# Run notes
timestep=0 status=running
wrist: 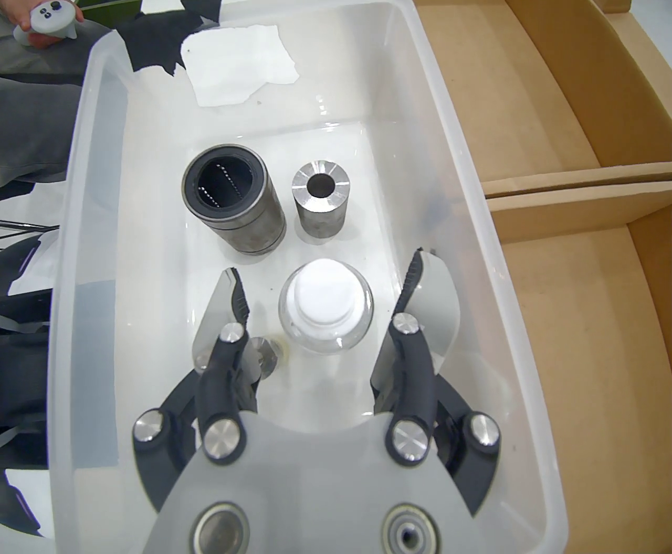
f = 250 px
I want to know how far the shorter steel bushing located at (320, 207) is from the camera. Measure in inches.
6.3 inches.
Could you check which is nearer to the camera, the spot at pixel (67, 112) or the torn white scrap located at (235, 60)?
The torn white scrap located at (235, 60).
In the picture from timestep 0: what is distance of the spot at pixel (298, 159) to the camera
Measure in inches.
8.9 inches.
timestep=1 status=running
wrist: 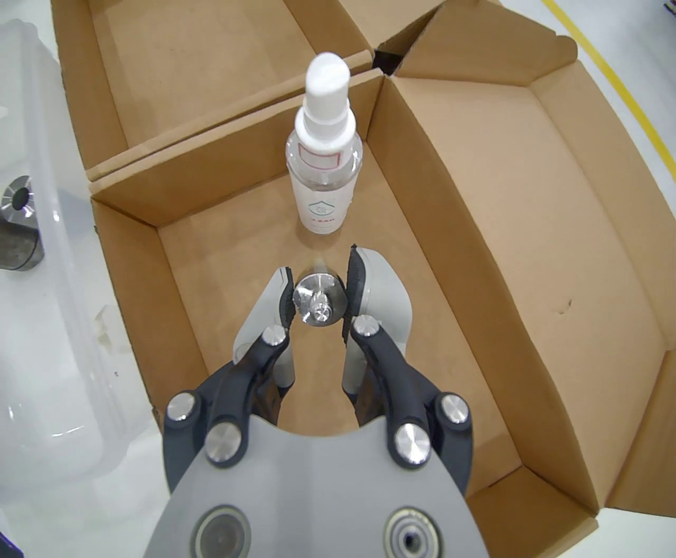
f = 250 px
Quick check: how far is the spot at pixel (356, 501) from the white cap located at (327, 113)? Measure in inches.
4.5 inches.
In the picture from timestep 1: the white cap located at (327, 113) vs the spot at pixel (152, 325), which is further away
The spot at pixel (152, 325).
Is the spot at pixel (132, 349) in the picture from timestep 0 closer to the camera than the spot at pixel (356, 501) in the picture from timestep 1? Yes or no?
No.
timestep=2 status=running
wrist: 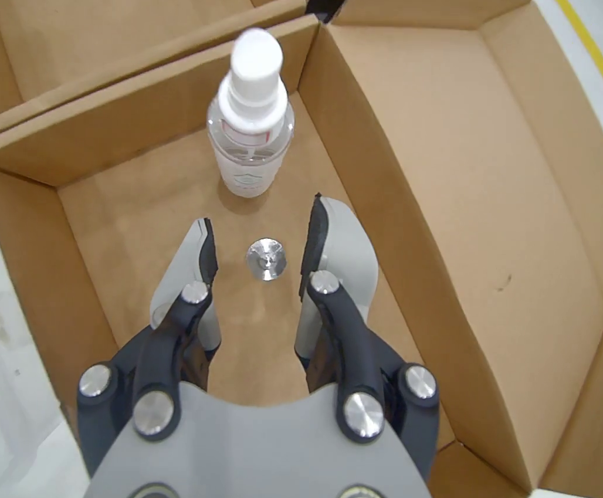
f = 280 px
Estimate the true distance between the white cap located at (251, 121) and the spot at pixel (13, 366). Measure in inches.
5.8 inches.
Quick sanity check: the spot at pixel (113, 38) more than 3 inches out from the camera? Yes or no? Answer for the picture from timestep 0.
Yes.
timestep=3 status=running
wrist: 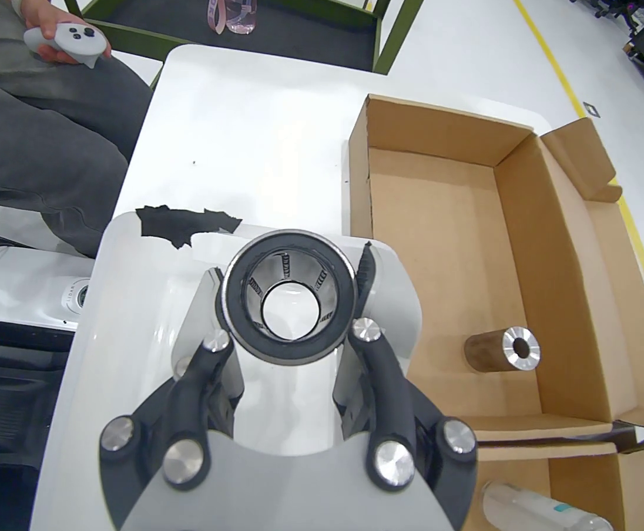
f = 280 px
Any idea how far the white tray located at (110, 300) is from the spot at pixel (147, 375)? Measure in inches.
3.5 inches.
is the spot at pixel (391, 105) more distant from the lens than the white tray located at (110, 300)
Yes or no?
Yes.
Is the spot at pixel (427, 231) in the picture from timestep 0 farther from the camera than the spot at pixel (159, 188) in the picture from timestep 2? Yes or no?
No.
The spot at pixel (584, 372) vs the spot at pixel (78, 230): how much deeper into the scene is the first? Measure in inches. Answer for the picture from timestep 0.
2.5 inches.
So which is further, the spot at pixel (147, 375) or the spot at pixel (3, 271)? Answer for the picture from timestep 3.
The spot at pixel (3, 271).
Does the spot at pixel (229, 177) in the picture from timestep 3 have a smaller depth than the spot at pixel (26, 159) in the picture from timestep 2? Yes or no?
No.
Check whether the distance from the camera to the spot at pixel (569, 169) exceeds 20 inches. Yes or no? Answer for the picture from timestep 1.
No.
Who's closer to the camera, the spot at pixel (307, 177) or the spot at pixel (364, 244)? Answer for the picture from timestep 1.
The spot at pixel (307, 177).
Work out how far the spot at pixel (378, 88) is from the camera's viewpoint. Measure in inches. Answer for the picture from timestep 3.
15.9 inches.
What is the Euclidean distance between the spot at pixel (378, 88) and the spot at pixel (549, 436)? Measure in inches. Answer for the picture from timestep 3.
17.4 inches.
